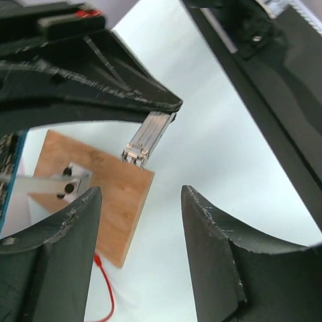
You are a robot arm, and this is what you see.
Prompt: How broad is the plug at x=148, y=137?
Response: roughly 15 millimetres

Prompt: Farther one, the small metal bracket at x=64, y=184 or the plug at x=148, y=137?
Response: the small metal bracket

